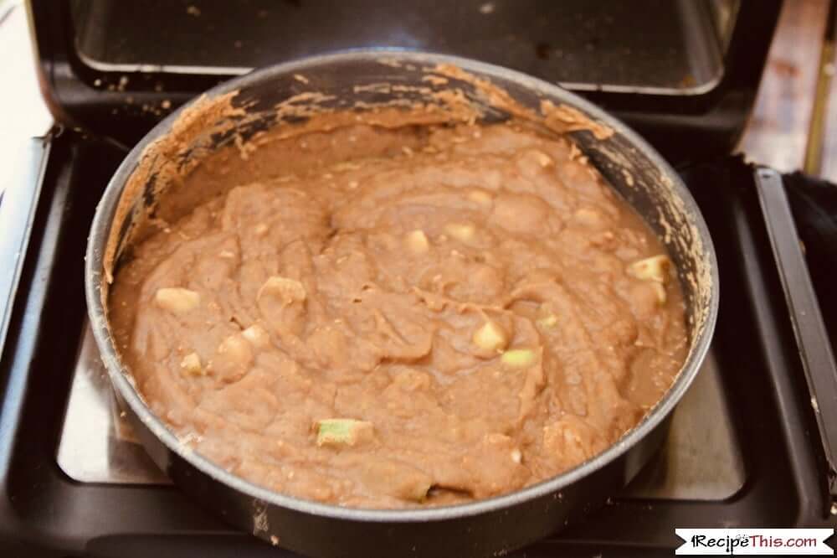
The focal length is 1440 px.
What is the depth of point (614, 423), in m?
0.501
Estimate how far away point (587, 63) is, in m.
0.599
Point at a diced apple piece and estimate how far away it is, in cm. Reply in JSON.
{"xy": [342, 431], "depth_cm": 48.4}
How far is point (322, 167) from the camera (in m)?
0.594
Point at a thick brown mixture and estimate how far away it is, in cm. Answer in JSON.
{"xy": [403, 313], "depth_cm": 52.7}
